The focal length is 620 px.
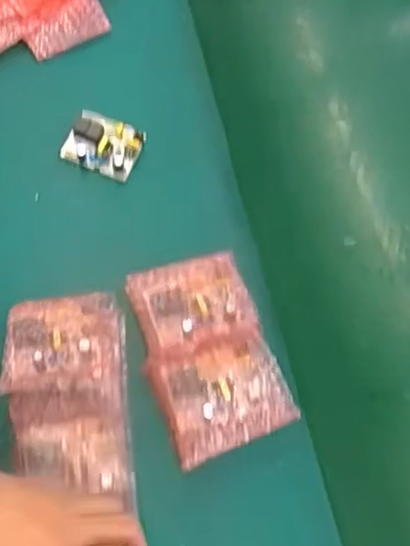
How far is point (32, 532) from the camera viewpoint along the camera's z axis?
15.94 inches

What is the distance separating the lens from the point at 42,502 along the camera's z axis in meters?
0.426

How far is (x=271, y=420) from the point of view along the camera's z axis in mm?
564

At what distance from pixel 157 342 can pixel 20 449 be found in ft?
0.511

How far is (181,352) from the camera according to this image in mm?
591

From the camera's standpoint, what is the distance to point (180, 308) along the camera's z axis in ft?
1.976

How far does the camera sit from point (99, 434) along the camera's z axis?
1.889 ft

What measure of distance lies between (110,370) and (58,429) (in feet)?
0.229

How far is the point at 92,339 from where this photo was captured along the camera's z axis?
0.567 m

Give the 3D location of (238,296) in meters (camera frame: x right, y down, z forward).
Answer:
(0.028, 0.020, 0.601)

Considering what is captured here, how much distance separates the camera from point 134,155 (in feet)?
2.262

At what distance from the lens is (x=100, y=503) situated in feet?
1.481

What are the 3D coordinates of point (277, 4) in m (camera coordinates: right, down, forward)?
(0.097, -0.367, 0.837)

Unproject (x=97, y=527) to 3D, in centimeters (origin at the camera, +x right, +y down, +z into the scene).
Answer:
(-7.3, 16.6, 43.1)
